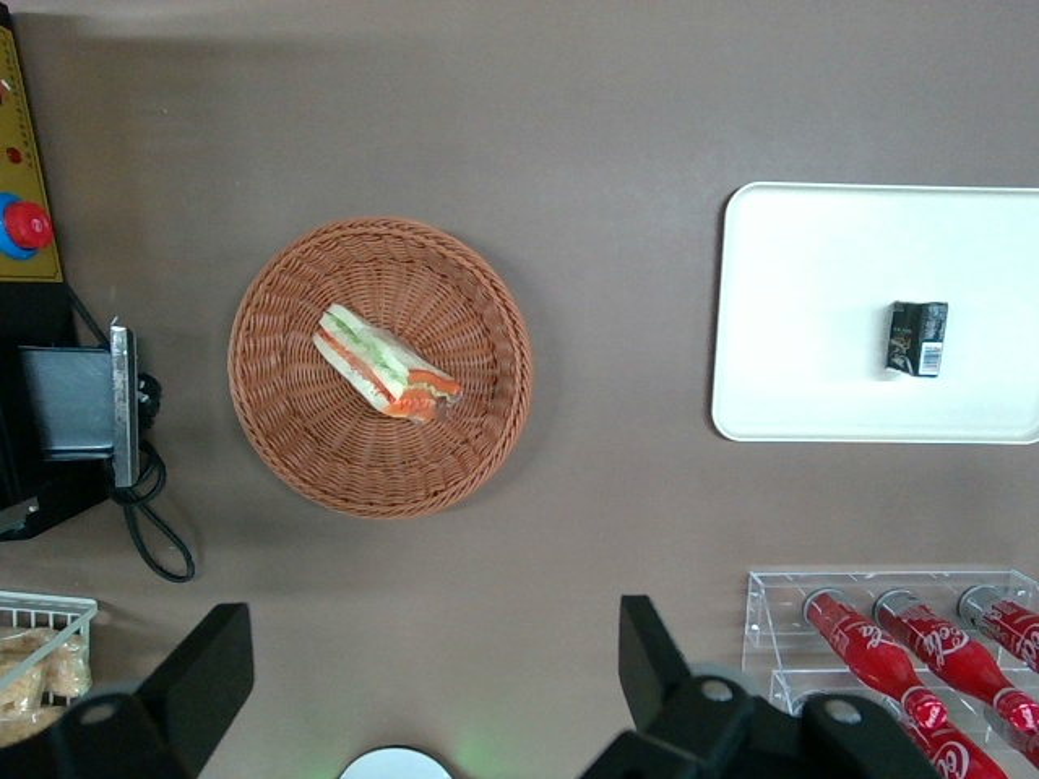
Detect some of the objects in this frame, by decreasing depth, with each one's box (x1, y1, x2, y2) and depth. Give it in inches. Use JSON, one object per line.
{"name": "clear plastic bin", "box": [742, 570, 1039, 766], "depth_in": 28.3}
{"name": "white plastic basket", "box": [0, 591, 97, 690], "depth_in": 27.1}
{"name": "packaged bread", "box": [0, 628, 93, 698], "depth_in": 26.2}
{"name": "white rectangular tray", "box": [713, 183, 1039, 443], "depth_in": 25.4}
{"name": "red soda bottle", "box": [958, 586, 1039, 672], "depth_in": 25.4}
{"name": "round wicker basket", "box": [229, 217, 532, 519], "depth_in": 24.9}
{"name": "small black box", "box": [886, 302, 948, 378], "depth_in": 24.1}
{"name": "red soda bottle", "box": [804, 589, 946, 730], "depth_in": 23.6}
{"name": "red soda bottle", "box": [875, 591, 1039, 734], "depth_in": 23.6}
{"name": "packaged bread", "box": [313, 303, 463, 422], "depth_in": 21.6}

